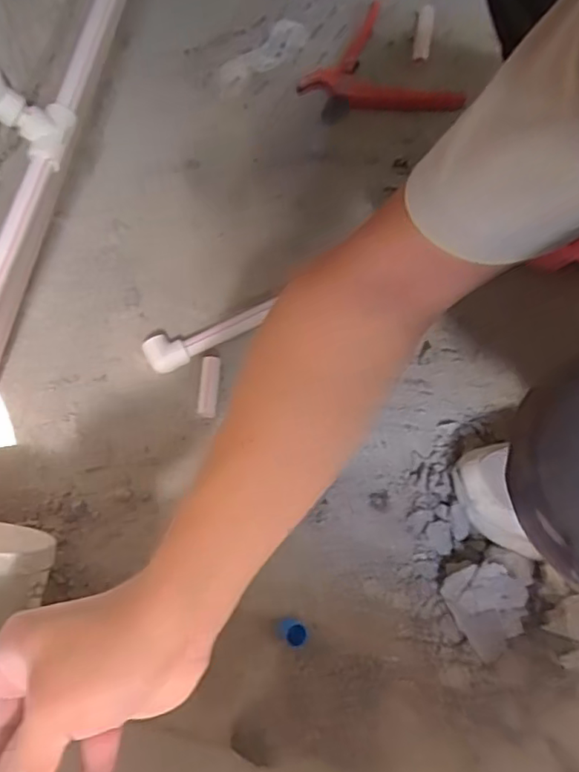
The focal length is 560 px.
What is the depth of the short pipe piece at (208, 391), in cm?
62.1
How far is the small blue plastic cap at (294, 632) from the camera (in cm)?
55.4
